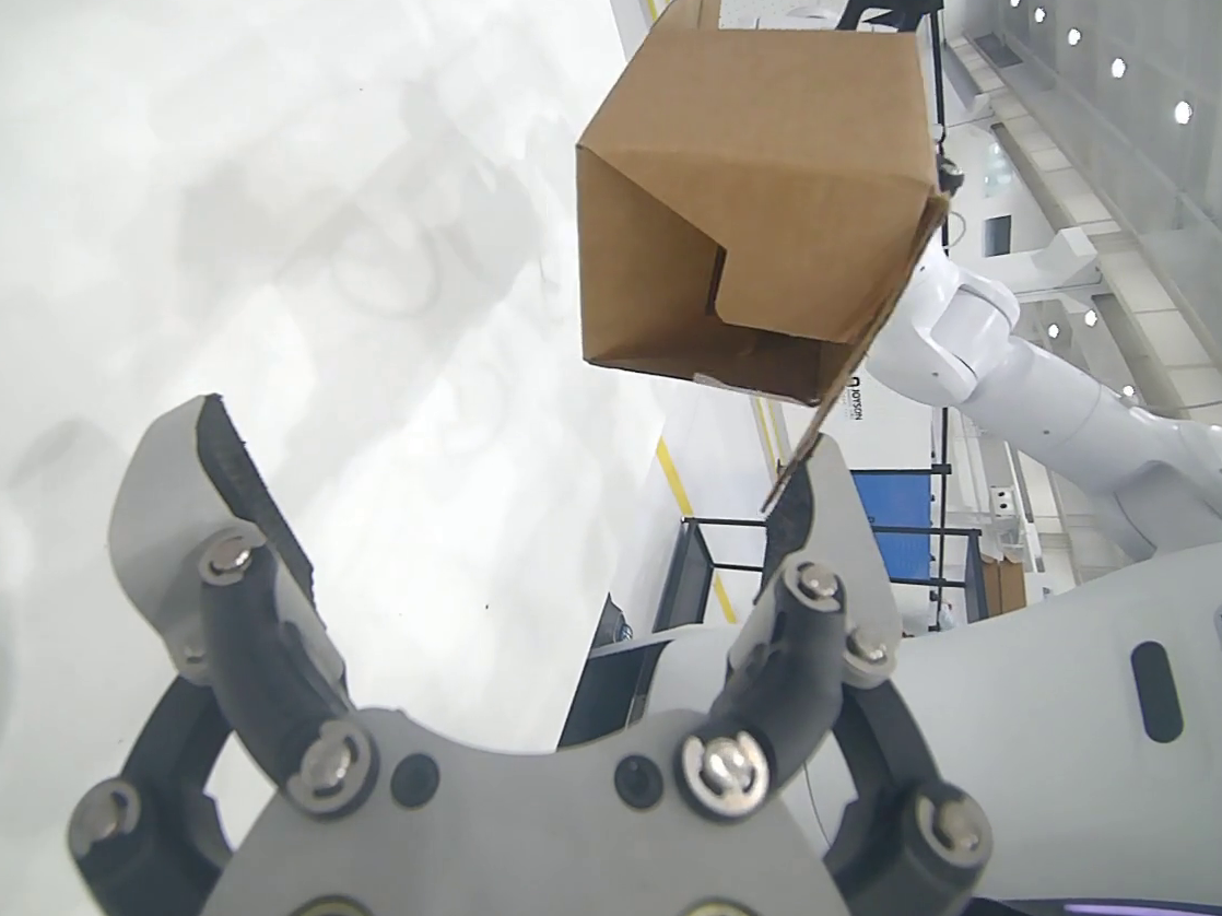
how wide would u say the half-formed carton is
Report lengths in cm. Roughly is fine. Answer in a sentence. A gripper closing on the half-formed carton needs an opening of about 8cm.
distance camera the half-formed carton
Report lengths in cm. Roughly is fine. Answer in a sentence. The camera's distance to the half-formed carton comes out to 12cm.
